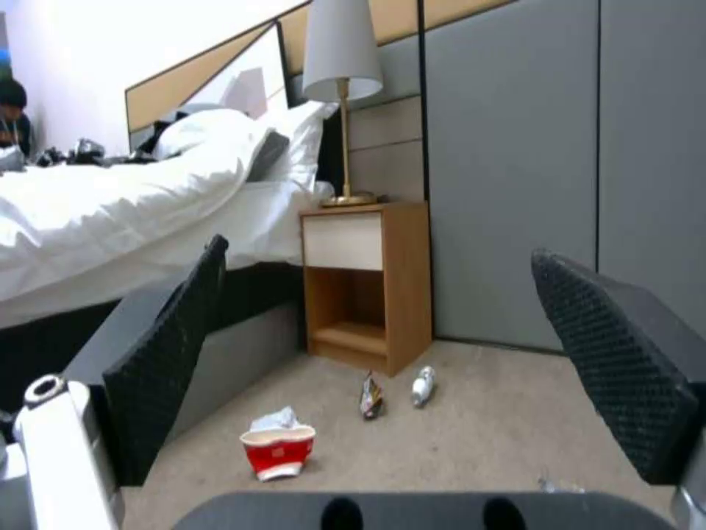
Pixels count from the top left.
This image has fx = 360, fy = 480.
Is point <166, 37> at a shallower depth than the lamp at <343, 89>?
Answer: No.
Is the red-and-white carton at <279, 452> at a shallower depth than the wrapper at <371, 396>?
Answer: Yes.
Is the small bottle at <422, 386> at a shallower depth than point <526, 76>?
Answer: Yes.
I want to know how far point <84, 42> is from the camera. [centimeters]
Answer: About 281.1cm from the camera.
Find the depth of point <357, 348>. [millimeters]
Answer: 1268mm or so.
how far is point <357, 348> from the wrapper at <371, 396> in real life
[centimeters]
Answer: Roughly 27.8cm.
